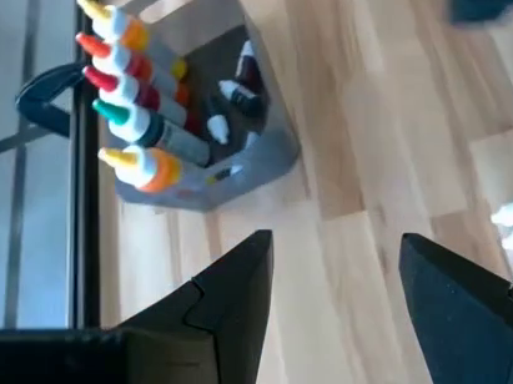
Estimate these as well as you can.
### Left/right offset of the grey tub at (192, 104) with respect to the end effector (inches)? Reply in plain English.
Probably 5.0 in to the left.

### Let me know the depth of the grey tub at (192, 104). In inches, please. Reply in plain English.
The depth is 16.2 in.

